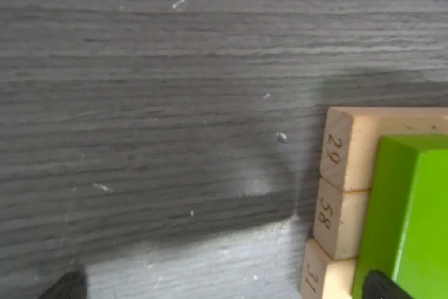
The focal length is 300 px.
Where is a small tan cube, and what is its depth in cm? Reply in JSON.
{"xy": [326, 275], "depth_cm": 10.6}
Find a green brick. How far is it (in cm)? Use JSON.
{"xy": [429, 168], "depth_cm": 8.7}
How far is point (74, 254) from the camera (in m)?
0.094
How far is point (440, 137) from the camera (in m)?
0.099
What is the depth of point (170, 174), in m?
0.096
